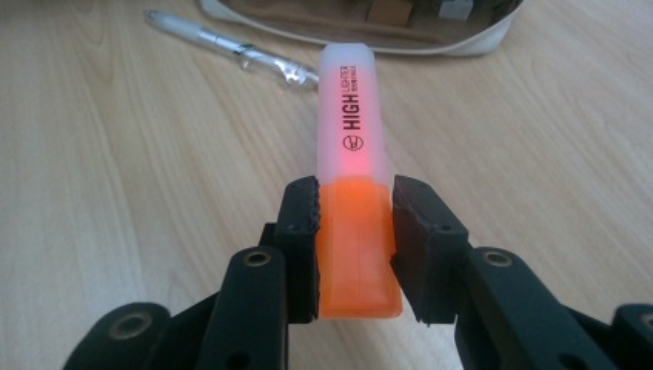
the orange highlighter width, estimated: 18 mm.
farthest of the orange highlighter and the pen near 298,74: The pen.
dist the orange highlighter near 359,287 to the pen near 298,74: 155 mm.
